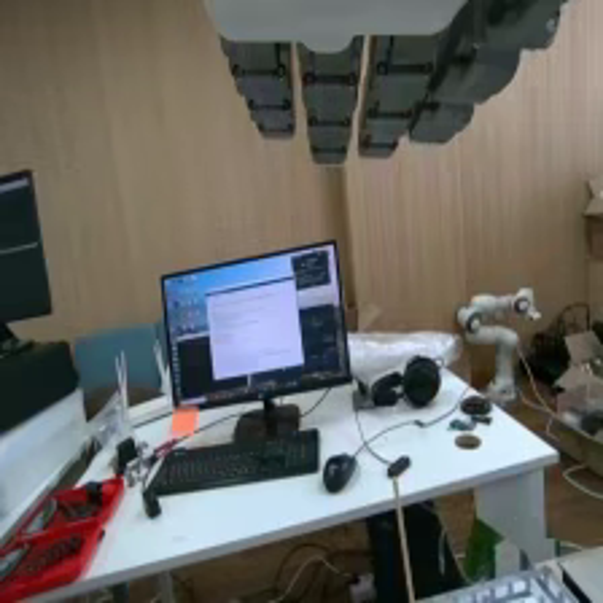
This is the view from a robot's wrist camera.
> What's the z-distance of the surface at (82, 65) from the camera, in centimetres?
252 cm
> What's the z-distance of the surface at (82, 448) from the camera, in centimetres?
122 cm
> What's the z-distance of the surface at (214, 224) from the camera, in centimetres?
268 cm
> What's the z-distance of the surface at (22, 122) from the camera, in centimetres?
251 cm
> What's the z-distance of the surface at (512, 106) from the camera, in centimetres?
279 cm
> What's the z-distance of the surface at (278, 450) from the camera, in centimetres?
98 cm
